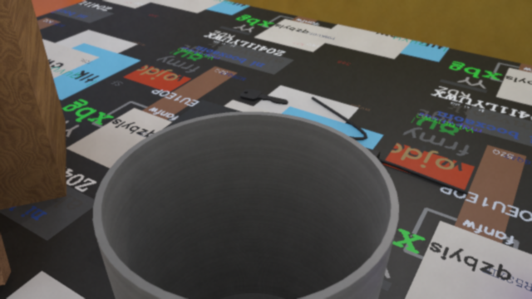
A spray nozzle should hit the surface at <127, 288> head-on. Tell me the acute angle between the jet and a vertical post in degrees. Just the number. 89
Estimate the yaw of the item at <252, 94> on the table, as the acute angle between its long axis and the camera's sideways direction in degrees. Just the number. 24
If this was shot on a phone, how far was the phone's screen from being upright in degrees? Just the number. 35
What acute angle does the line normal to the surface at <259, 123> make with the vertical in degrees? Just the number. 89
